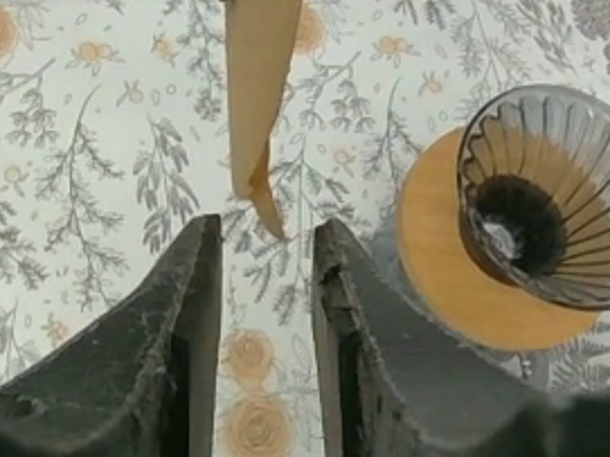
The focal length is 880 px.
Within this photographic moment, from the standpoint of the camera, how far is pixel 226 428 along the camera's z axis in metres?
0.497

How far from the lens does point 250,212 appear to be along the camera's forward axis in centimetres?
53.8

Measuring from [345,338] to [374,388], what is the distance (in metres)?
0.015

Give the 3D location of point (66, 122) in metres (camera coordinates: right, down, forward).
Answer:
(-0.145, -0.064, 0.527)

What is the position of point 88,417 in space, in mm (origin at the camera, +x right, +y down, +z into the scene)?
(-17, 15, 72)

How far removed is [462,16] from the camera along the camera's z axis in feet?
2.049

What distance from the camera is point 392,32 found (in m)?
0.606

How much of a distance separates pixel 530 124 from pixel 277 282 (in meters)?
0.179

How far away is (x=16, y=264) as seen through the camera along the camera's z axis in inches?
19.46

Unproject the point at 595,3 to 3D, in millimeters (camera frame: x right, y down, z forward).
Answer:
(220, -171, 659)

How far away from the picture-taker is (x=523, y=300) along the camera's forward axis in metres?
0.444

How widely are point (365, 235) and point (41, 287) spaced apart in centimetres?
19.6

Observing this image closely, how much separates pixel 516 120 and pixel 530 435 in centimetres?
40.3

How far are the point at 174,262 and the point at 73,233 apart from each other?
0.402m

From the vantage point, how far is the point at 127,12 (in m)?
0.560

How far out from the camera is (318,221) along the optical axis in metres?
0.551

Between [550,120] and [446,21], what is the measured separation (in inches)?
8.26

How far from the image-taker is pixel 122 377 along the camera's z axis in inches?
3.35
